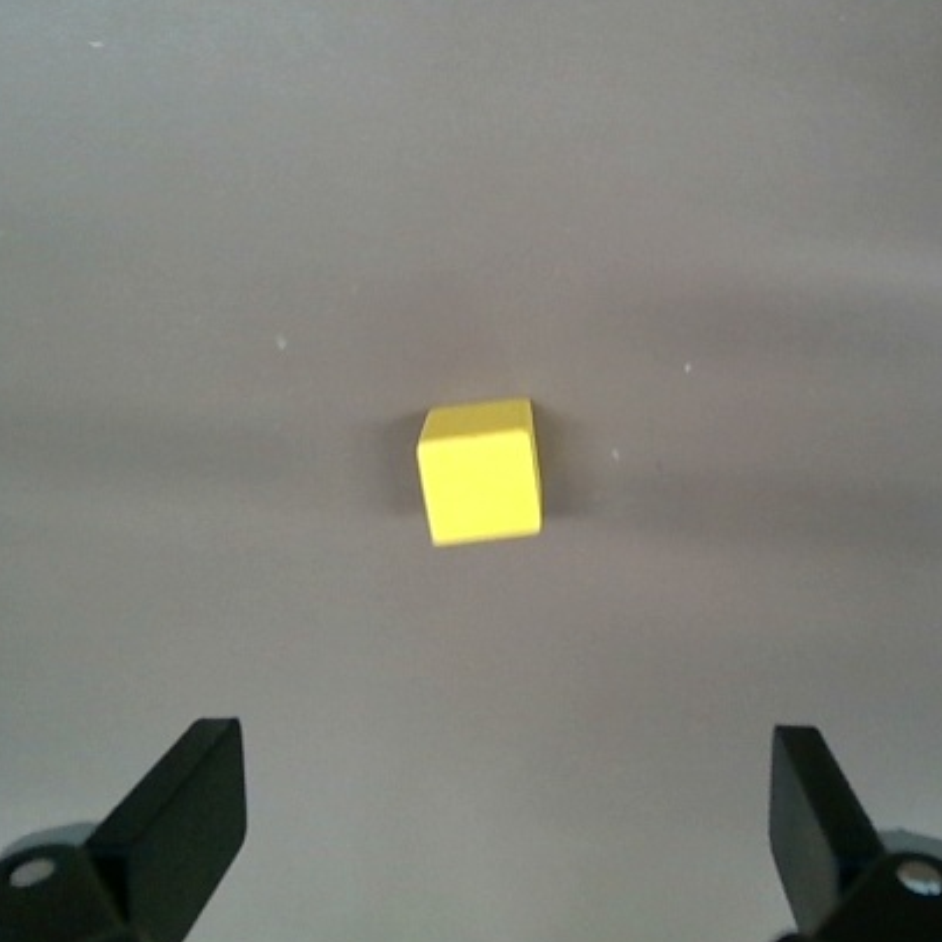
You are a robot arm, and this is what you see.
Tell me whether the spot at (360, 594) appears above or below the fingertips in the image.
Above.
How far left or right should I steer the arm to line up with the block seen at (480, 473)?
Left by 1.1 inches.
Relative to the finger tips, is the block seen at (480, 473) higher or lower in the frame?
Higher.
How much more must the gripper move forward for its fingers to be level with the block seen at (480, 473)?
About 9.2 inches.
